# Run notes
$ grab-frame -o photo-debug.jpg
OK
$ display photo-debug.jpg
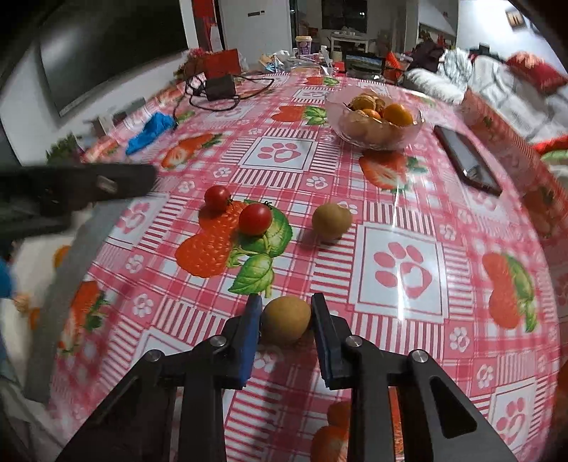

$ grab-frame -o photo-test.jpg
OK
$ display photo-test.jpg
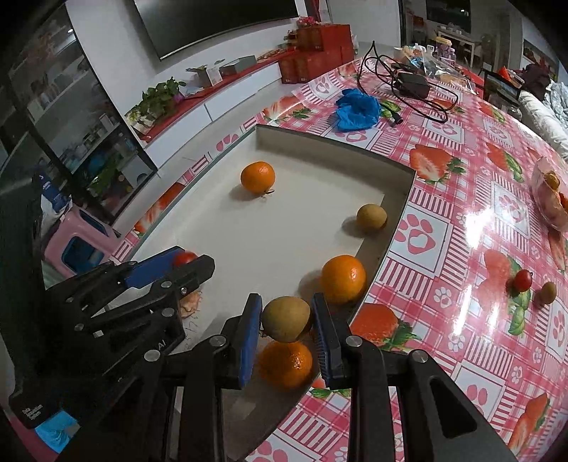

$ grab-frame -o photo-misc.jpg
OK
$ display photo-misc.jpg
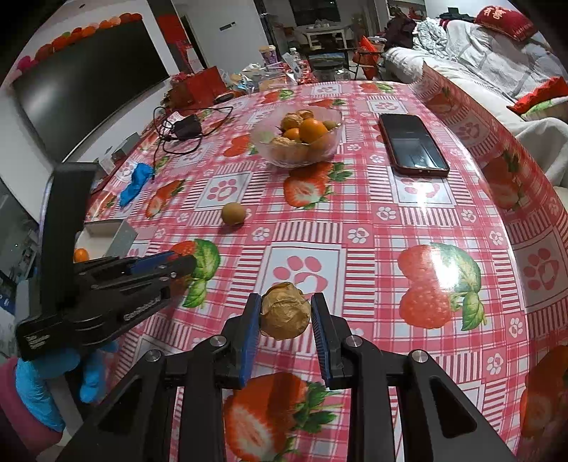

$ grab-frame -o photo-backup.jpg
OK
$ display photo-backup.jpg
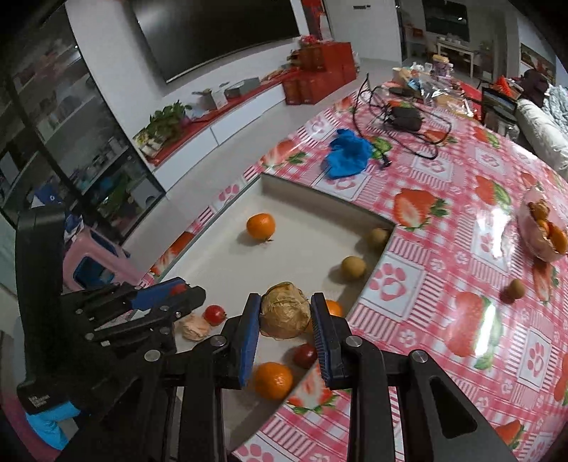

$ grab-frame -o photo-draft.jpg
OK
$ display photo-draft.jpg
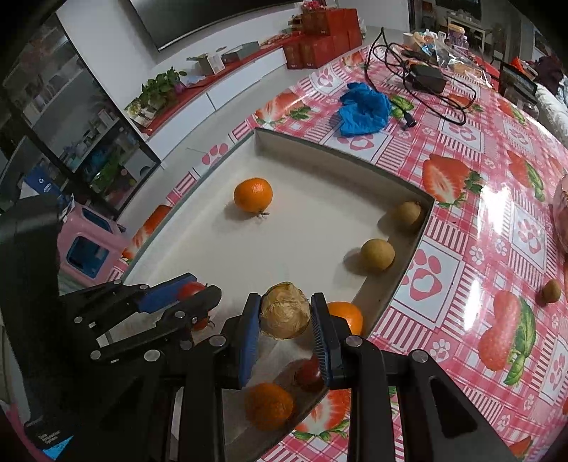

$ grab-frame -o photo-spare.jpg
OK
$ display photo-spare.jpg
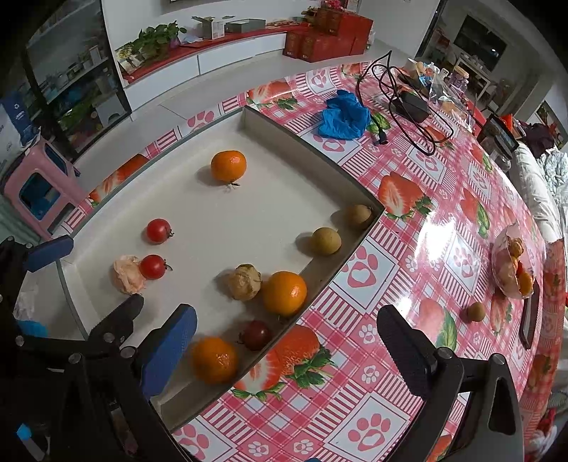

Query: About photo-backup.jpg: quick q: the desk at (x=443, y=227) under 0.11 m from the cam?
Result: nope
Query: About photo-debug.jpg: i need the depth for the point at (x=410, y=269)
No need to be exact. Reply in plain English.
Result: The estimated depth of the point at (x=410, y=269) from the camera is 0.14 m.
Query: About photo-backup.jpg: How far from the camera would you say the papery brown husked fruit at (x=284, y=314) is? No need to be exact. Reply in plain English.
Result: The papery brown husked fruit at (x=284, y=314) appears at a camera distance of 0.10 m.
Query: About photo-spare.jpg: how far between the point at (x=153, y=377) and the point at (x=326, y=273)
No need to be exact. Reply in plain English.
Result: Going straight from the point at (x=153, y=377) to the point at (x=326, y=273) covers 0.16 m.
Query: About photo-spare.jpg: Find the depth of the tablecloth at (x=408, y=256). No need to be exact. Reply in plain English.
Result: From where the picture was taken, the tablecloth at (x=408, y=256) is about 0.22 m away.
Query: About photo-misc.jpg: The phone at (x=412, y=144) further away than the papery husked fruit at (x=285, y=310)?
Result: yep
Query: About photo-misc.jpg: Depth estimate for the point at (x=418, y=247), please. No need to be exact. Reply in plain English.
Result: The picture puts the point at (x=418, y=247) at a depth of 0.17 m.
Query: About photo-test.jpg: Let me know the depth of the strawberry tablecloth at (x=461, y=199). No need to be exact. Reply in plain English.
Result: From the lens, the strawberry tablecloth at (x=461, y=199) is about 0.19 m away.
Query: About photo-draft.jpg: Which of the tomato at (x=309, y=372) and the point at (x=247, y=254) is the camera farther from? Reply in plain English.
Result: Of the tomato at (x=309, y=372) and the point at (x=247, y=254), the one sitting further away is the point at (x=247, y=254).
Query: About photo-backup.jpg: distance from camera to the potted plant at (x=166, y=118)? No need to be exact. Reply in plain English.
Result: The camera is separated from the potted plant at (x=166, y=118) by 1.21 m.
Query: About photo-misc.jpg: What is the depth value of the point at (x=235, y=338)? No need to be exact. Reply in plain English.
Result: The estimated depth of the point at (x=235, y=338) from the camera is 0.08 m.
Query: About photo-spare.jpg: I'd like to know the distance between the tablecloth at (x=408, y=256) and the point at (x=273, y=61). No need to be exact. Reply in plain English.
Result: The distance from the tablecloth at (x=408, y=256) to the point at (x=273, y=61) is 1.94 m.
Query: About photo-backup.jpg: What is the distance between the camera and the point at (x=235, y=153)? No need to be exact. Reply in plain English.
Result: Seen from the camera, the point at (x=235, y=153) lies at a depth of 1.48 m.
